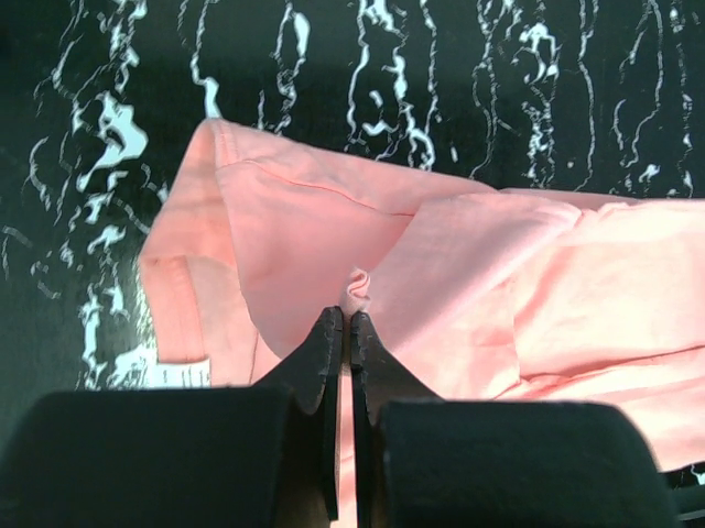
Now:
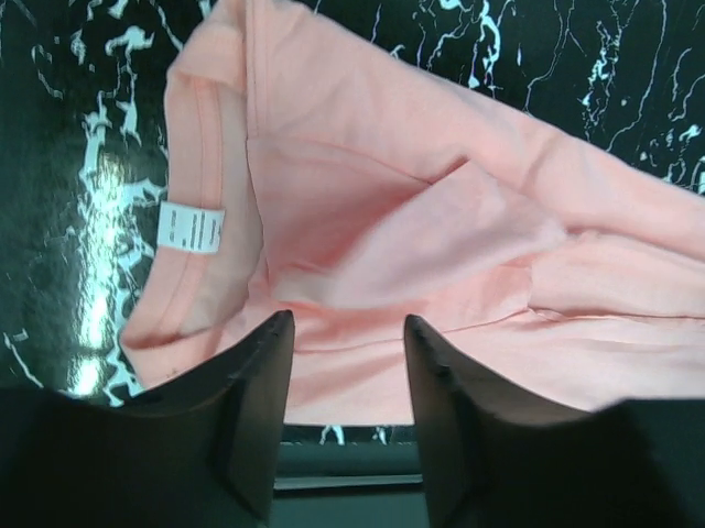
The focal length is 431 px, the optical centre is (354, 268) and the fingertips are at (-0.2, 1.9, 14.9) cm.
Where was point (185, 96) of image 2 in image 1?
[157, 272]
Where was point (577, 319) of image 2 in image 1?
[577, 379]
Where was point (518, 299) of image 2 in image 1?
[507, 375]
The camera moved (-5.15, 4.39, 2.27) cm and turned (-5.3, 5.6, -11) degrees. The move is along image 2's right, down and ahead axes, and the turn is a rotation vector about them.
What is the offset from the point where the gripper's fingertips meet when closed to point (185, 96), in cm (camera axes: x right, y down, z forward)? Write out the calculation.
Match in image 1: (157, 272)
Lens distortion: small
With the camera's turn undone = (157, 272) rotated by (5.3, -5.6, 11) degrees = (109, 187)
Parallax in y = 187 - 96 = 91 px
Pixels from centre = 187 - 268 = -81 px
Depth = (focal length * move down - pixels from centre * move ahead) / parallax = (431 * 4.39 - (-81) * 2.27) / 91 = (1892.09 - (-183.87)) / 91 = 2075.96 / 91 = 22.8 cm
Right of the camera ~ -9.0 cm
Down from the camera ~ -9.2 cm
Offset = (right, down, depth) - fingertips = (-9.0, -9.2, 22.8) - (-0.2, 1.9, 14.9) = (-8.8, -11.1, 7.9) cm
Would closing now pinch that exact spot? no
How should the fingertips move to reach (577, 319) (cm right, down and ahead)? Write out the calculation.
Match in image 1: (577, 379)
Lens distortion: small
With the camera's turn undone = (577, 379) rotated by (5.3, -5.6, 11) degrees = (502, 368)
Parallax in x = 502 - 577 = -75 px
Pixels from centre = 502 - 354 = 148 px
Depth = (focal length * move right - pixels from centre * move ahead) / parallax = (431 * (-5.15) - 148 * 2.27) / (-75) = (-2219.65 - 335.96) / (-75) = -2555.61 / (-75) = 34.1 cm
Right of the camera ~ 17.9 cm
Down from the camera ~ 4.1 cm
Offset = (right, down, depth) - fingertips = (17.9, 4.1, 34.1) - (-0.2, 1.9, 14.9) = (18.1, 2.2, 19.2) cm
Would closing now pinch that exact spot? no
